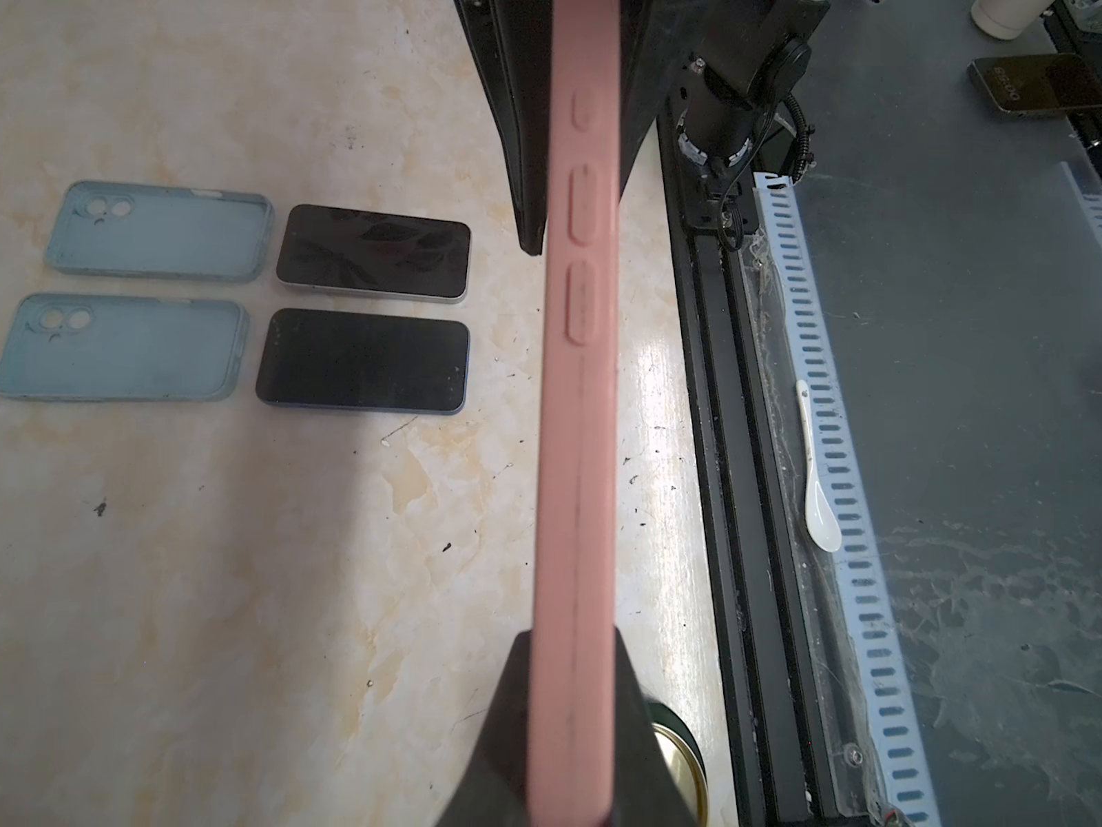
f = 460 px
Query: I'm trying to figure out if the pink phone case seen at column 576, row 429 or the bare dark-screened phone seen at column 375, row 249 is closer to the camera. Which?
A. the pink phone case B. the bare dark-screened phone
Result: A
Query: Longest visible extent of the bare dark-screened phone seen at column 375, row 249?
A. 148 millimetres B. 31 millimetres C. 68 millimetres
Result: A
